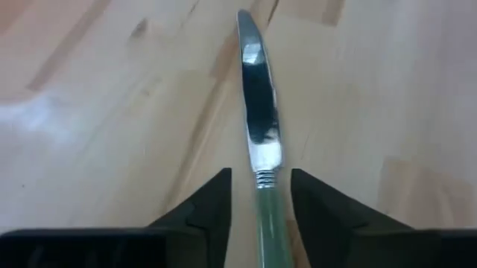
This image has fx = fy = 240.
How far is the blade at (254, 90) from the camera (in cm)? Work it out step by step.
True size ~ 1.7 cm
Edges: (244, 92), (273, 88)
Size in the image = sqrt((273 - 244)**2 + (92 - 88)**2) = 29 px
Distance from the camera = focal length * true size / size in the image = 240 * 1.7 / 29 = 14.1 cm
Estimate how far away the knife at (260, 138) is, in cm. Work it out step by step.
True size ~ 1.7 cm
Edges: (248, 140), (279, 137)
Size in the image = sqrt((279 - 248)**2 + (140 - 137)**2) = 31 px
Distance from the camera = focal length * true size / size in the image = 240 * 1.7 / 31 = 13.2 cm
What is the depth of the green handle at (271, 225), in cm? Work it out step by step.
True size ~ 1.3 cm
Edges: (257, 226), (285, 225)
Size in the image = sqrt((285 - 257)**2 + (226 - 225)**2) = 28 px
Distance from the camera = focal length * true size / size in the image = 240 * 1.3 / 28 = 11.1 cm
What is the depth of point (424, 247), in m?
0.04
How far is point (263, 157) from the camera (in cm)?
12.4
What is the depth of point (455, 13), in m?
0.16
